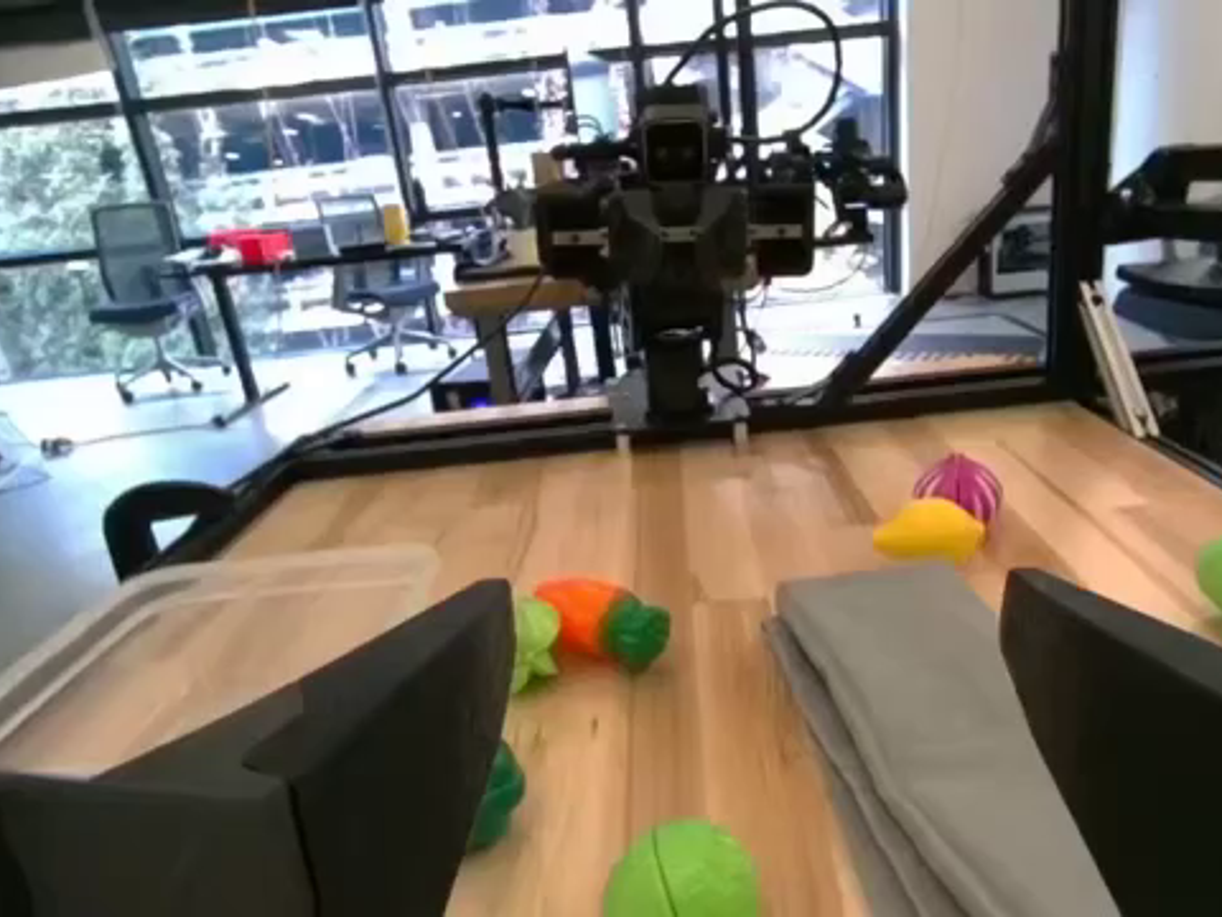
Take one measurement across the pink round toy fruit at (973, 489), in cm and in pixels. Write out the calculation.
True size ≈ 4.8 cm
Endpoints: (928, 472), (1002, 500)
Size in the image = √((1002 - 928)² + (500 - 472)²) = 79 px
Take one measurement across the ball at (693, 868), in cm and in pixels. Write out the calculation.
True size ≈ 4.4 cm
Endpoints: (614, 868), (752, 868)
Size in the image = 752 - 614 = 138 px
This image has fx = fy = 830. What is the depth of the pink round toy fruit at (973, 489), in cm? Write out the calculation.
Depth = focal length · true size / size in the image = 830 · 4.8 / 79 = 50.4 cm
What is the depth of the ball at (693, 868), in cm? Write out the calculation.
Depth = focal length · true size / size in the image = 830 · 4.4 / 138 = 26.5 cm
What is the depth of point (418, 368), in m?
4.469
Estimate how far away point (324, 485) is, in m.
0.745
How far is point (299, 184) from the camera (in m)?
4.386
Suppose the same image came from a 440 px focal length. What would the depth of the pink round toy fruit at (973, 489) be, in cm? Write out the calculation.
Depth = focal length · true size / size in the image = 440 · 4.8 / 79 = 26.7 cm
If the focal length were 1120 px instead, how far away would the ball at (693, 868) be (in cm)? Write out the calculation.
Depth = focal length · true size / size in the image = 1120 · 4.4 / 138 = 35.7 cm
